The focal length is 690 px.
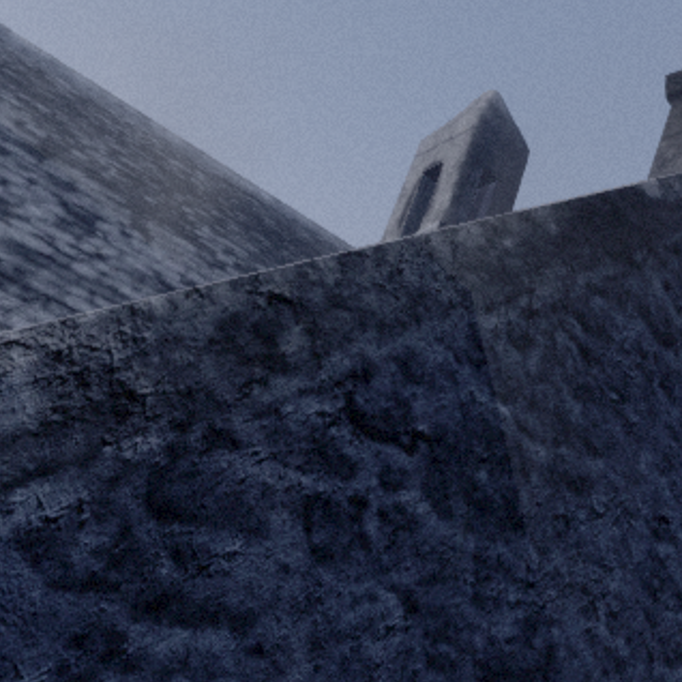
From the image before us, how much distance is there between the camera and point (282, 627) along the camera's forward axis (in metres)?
1.81

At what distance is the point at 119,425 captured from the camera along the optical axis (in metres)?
1.63

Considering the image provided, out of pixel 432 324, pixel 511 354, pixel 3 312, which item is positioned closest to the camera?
pixel 432 324

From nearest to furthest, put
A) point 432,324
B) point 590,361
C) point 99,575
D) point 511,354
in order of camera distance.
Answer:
point 99,575 → point 432,324 → point 511,354 → point 590,361

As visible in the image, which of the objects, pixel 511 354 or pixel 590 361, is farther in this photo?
pixel 590 361

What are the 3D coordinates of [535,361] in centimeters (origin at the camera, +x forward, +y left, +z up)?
(238, -70, -7)

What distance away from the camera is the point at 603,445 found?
8.38 feet

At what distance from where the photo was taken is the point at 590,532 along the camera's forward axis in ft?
8.11

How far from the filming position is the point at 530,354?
2371mm

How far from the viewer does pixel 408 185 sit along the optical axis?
11.3 meters

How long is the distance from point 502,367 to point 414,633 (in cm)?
84

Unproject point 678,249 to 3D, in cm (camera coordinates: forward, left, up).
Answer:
(297, -157, 42)

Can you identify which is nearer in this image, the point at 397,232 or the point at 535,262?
the point at 535,262

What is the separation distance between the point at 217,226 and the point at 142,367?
5922 mm

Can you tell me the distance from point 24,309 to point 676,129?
5.11 meters

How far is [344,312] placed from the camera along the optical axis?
2.00 metres

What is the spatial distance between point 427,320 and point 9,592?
1230 mm

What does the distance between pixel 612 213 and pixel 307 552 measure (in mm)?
1903

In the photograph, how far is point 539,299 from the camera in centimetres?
242

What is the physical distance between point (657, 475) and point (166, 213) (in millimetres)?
5376

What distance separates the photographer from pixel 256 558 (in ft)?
5.85

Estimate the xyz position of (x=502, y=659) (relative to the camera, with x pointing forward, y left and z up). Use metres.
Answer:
(2.20, -0.52, -0.98)

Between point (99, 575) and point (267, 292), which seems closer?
point (99, 575)
